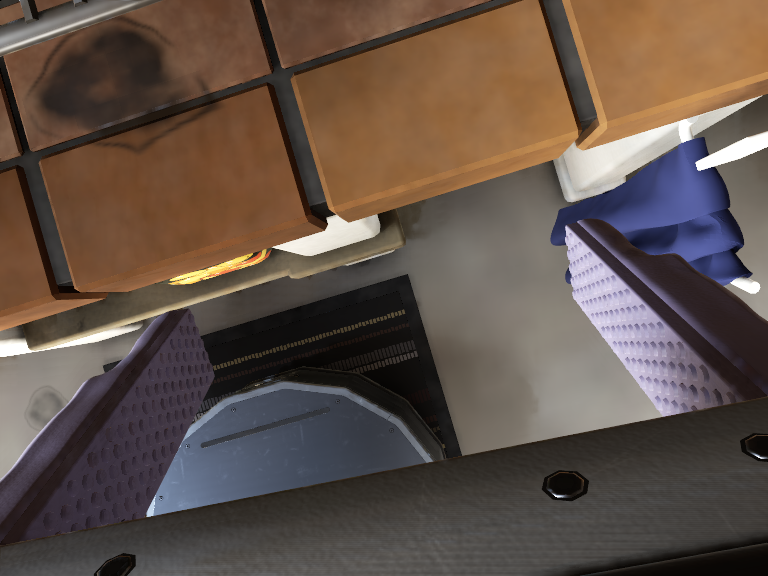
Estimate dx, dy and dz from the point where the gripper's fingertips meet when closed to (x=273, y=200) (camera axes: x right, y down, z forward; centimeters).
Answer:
(-7.8, -6.7, 26.0)

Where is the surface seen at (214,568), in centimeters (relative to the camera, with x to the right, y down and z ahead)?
(-1.8, 3.0, 6.7)

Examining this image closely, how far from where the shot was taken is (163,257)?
1.484 ft

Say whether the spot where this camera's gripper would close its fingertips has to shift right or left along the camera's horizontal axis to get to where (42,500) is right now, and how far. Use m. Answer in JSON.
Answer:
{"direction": "left", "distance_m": 0.058}

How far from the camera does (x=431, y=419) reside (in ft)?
4.507

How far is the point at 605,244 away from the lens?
0.155 m

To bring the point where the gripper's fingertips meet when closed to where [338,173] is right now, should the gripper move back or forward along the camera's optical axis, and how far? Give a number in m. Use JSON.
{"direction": "forward", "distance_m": 0.257}

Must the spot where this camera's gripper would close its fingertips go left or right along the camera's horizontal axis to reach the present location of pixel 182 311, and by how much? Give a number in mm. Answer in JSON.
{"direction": "left", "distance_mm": 58}

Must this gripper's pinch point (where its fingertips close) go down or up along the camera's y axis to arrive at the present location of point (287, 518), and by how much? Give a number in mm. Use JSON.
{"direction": "down", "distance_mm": 22}

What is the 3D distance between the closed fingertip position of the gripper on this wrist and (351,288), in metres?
1.210

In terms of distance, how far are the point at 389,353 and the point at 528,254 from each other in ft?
1.222

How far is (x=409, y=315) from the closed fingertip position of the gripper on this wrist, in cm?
119.6

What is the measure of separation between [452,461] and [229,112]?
419 mm

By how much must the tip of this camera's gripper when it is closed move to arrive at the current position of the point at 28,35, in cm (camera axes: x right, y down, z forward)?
(-12.1, -9.1, 2.9)

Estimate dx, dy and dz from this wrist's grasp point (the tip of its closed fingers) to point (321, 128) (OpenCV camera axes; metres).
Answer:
(-0.044, -0.117, 0.258)

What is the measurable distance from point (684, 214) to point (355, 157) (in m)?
0.313

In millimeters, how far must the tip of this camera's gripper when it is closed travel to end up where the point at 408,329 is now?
1196

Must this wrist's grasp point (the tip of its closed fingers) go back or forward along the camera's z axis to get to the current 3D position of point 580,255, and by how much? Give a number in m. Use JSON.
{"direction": "back", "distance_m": 0.019}

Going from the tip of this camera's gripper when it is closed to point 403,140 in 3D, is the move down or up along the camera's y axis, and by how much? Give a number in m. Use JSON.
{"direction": "up", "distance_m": 0.108}

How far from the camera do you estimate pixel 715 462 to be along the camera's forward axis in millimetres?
64
